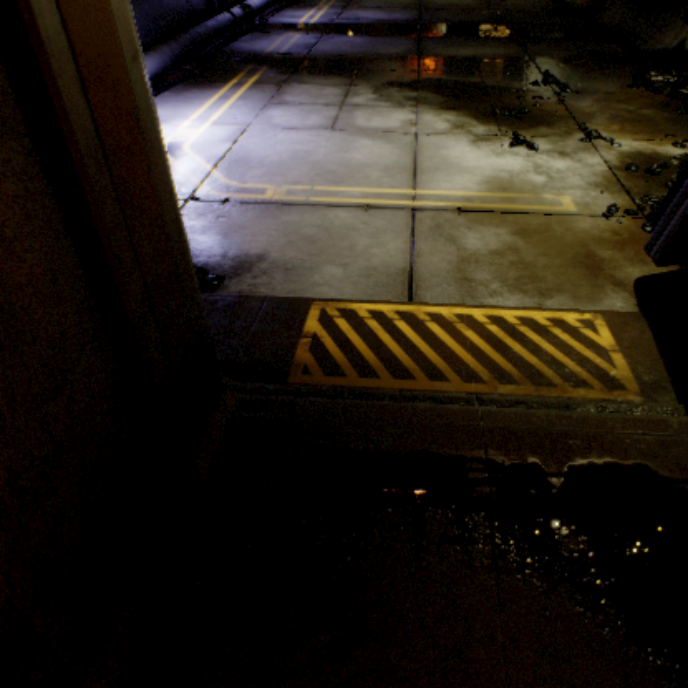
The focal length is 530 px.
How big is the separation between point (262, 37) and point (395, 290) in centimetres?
693

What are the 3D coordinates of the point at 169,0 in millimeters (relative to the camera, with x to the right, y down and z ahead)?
(-2235, -4470, 6765)

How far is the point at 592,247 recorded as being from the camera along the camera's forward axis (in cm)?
295

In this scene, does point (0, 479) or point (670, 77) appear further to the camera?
point (670, 77)

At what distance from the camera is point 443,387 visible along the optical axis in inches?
82.0

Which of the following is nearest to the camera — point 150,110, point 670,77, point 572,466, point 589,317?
point 150,110

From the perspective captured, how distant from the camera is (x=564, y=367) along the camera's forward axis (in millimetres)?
2140

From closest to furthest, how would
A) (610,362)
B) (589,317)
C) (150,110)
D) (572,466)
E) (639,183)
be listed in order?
(150,110)
(572,466)
(610,362)
(589,317)
(639,183)

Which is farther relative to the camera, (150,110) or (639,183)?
(639,183)

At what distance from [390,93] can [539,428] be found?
471cm

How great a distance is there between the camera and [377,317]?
2.48 meters

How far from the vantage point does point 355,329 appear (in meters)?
2.41

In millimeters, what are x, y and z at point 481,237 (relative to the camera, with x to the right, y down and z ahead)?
(835, -643, 3080)

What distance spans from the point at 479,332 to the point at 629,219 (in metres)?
1.65

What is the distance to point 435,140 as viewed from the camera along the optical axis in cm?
436

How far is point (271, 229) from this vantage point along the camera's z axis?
10.6ft

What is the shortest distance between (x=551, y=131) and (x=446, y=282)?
269cm

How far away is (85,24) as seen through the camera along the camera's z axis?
1.04 meters

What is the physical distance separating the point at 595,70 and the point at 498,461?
6434 millimetres

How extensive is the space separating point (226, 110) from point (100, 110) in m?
4.38

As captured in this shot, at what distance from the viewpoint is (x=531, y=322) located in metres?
2.41

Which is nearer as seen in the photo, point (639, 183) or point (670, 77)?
point (639, 183)

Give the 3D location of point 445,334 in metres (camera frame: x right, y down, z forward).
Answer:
(0.46, -0.05, 2.36)
